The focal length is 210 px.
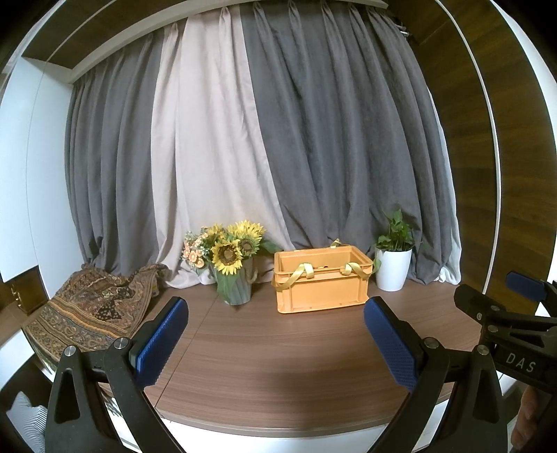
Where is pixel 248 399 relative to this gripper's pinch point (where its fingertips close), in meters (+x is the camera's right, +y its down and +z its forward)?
(-0.053, 0.281, 0.195)

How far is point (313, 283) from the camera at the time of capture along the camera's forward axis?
0.599 meters

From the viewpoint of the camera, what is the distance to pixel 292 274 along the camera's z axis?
22.79 inches

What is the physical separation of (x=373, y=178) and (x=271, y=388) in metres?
0.768

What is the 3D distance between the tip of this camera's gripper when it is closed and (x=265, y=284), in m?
0.723

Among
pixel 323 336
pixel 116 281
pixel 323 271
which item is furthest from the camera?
pixel 116 281

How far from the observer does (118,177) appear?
68.8cm

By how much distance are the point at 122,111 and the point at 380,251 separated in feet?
3.944

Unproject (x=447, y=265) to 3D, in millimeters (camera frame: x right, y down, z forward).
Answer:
(680, 115, 649)

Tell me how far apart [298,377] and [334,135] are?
0.759m

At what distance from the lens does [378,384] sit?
12.53 inches

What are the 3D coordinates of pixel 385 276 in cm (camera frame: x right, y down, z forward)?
(37.5, 13.8, 66.5)

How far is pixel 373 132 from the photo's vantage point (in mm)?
676

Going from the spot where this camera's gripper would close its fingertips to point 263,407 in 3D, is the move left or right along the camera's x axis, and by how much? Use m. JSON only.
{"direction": "left", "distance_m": 0.025}

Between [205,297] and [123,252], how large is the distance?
0.437m

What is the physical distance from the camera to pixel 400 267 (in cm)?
62.9

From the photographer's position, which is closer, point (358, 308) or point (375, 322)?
point (375, 322)

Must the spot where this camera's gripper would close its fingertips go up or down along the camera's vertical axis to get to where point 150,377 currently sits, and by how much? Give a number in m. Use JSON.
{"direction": "down", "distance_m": 0.019}

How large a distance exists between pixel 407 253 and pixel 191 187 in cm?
78.3

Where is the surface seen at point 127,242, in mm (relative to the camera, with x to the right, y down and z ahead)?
(-640, 22, 759)

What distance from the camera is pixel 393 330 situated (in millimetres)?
73

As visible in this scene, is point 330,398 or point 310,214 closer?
point 330,398

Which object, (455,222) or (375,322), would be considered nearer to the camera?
(375,322)

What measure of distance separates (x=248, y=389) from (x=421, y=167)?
0.815m

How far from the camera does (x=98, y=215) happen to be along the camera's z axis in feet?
2.518

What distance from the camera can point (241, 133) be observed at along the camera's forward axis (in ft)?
2.237

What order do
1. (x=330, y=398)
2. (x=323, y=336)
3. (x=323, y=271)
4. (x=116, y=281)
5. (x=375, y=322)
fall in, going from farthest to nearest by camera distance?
(x=116, y=281), (x=323, y=271), (x=323, y=336), (x=330, y=398), (x=375, y=322)
